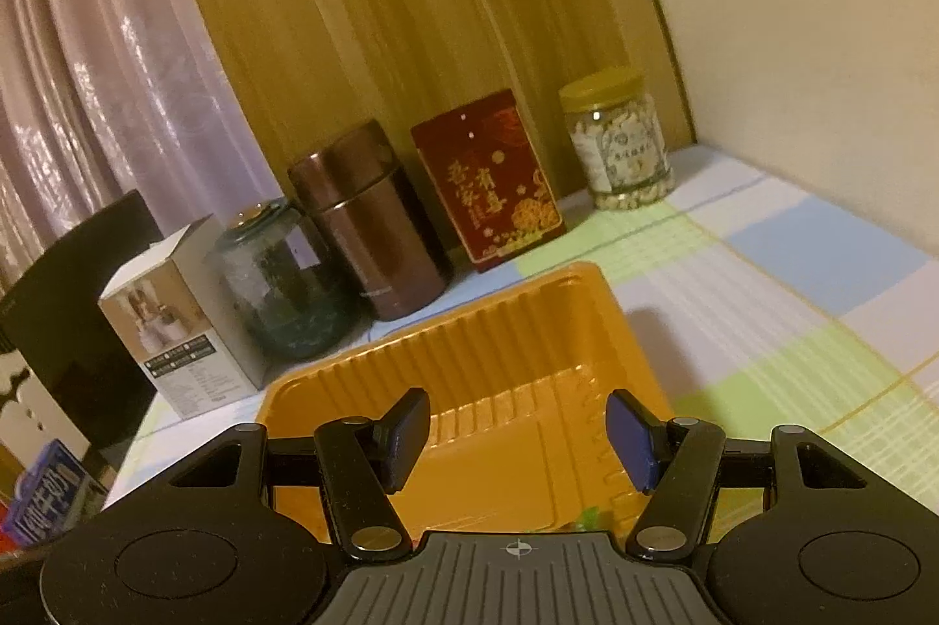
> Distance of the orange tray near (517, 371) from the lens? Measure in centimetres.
about 34.1 centimeters
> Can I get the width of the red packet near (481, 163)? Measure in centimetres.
about 10.3 centimeters
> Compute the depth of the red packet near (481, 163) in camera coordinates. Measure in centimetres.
about 46.1 centimeters
